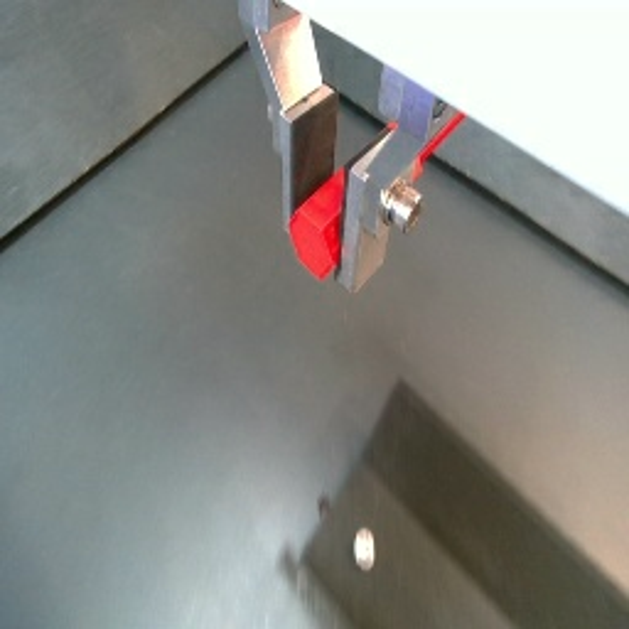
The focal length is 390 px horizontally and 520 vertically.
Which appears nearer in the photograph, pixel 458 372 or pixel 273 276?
pixel 458 372

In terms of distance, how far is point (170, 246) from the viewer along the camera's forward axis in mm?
279

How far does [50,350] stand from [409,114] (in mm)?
251

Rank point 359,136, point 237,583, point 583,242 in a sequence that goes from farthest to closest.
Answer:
point 359,136 → point 583,242 → point 237,583

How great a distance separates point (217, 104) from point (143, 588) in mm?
288

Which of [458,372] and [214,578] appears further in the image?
[458,372]

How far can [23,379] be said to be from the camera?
0.241 metres

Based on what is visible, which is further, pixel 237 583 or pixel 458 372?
pixel 458 372

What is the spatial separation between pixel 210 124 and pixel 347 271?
0.246m

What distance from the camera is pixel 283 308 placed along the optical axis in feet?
0.830

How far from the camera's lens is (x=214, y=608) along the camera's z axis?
0.609 feet

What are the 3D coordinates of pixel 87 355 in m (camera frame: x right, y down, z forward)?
(-0.142, 0.018, 0.246)

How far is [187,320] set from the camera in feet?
0.829

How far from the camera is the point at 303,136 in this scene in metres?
0.132

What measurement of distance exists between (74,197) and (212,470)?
0.211 metres

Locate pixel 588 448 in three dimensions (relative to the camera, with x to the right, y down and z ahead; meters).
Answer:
(0.153, 0.054, 0.207)

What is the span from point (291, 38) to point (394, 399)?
0.133 meters

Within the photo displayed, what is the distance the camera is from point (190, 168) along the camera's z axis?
31.1 centimetres

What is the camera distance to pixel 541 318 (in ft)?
0.790

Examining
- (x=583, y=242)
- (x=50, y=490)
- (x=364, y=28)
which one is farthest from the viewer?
(x=583, y=242)

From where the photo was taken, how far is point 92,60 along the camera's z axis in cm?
30.2

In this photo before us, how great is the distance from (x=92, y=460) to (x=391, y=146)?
0.682 ft

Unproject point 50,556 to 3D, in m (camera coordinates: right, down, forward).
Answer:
(-0.134, 0.094, 0.199)
